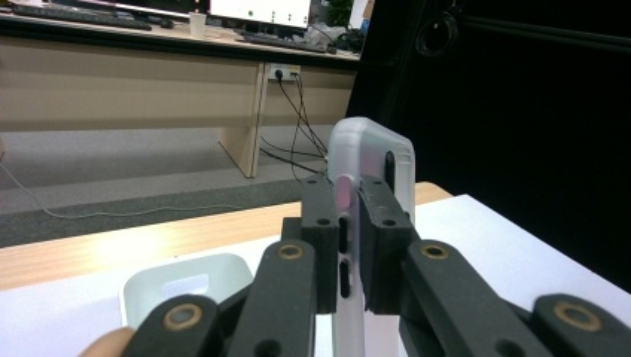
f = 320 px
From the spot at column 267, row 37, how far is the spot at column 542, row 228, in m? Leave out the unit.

1.56

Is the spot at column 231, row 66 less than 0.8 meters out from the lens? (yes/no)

no

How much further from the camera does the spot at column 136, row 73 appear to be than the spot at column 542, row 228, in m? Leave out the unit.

0.27

